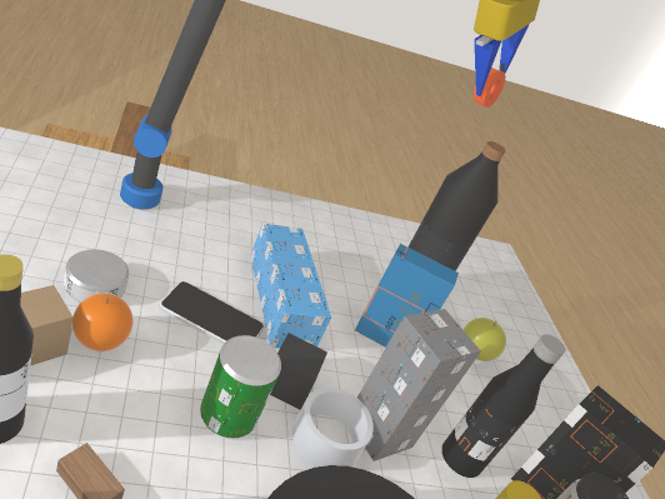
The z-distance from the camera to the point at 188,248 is 1008 millimetres.
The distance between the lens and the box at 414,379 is 742 millimetres.
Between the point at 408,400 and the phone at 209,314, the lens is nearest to the point at 408,400.
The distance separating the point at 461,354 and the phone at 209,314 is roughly 367 millimetres.
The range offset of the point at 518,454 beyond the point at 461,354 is 190 millimetres.
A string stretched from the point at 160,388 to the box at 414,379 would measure 314 millimetres.
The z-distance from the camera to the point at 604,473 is 785 millimetres.
